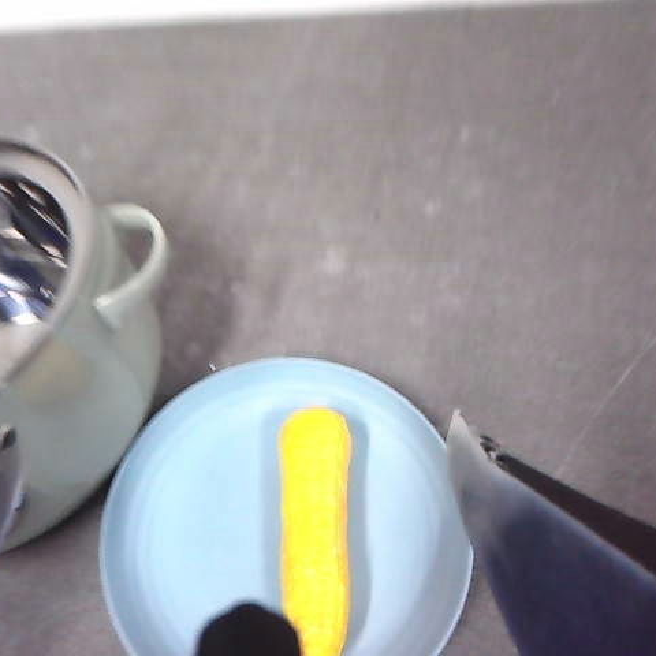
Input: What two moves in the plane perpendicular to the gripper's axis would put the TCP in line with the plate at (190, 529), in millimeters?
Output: The alignment correction needed for the plate at (190, 529) in the gripper frame is 28 mm left and 168 mm down.
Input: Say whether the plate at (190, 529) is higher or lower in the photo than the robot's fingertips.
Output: The plate at (190, 529) is lower in the photo.
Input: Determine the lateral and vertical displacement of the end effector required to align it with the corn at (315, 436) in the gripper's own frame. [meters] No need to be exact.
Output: To line the gripper up with the corn at (315, 436) in its own frame, it should move 0.04 m right and 0.11 m down.
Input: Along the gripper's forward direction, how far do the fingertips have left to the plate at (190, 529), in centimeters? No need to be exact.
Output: The remaining forward travel before the fingers are even with the plate at (190, 529) is 18 cm.
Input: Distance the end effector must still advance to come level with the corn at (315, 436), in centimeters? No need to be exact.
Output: The along-axis distance from the fingertips to the corn at (315, 436) works out to 18 cm.
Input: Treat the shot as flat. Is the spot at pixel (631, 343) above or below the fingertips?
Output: The spot at pixel (631, 343) appears above the fingertips in the shot.
